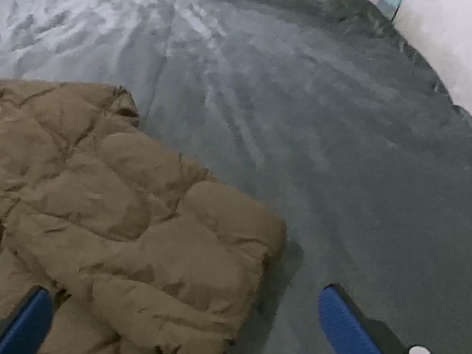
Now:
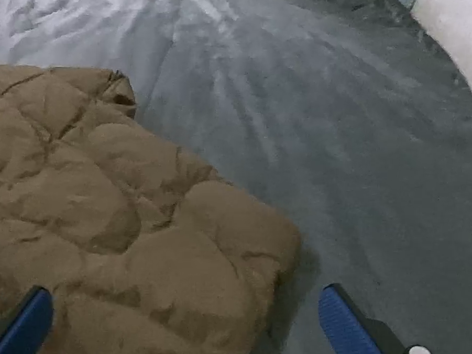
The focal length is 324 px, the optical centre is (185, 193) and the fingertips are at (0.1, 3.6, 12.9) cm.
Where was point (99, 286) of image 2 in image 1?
[118, 266]
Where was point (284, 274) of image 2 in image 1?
[272, 258]
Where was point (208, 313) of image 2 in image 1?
[210, 287]
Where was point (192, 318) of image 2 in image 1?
[197, 290]
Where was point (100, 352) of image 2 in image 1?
[121, 319]
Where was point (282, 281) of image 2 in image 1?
[270, 264]
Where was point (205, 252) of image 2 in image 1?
[205, 238]
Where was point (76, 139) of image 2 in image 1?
[90, 146]
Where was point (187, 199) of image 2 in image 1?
[188, 196]
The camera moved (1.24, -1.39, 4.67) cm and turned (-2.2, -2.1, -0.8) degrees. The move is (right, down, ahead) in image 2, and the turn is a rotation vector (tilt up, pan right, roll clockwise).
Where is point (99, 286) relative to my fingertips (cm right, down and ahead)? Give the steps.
Same point in image 1: (118, 266)
Lens distortion: too large to triangulate
Estimated depth ≈ 19.7 cm
Right of the camera ≈ -5.5 cm
Down from the camera ≈ 6.0 cm
Offset = (right, down, depth) − fingertips = (-5.5, 6.0, 19.7) − (0.1, 3.6, 12.9) = (-5.6, 2.4, 6.8) cm
Is that point where the fingertips would close? no
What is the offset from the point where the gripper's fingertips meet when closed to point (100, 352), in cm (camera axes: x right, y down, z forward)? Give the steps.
Same point in image 1: (121, 319)
Lens distortion: too large to triangulate
Estimated depth ≈ 17.1 cm
Right of the camera ≈ -5.0 cm
Down from the camera ≈ 9.4 cm
Offset = (right, down, depth) − fingertips = (-5.0, 9.4, 17.1) − (0.1, 3.6, 12.9) = (-5.1, 5.8, 4.2) cm
Is that point where the fingertips would close? no
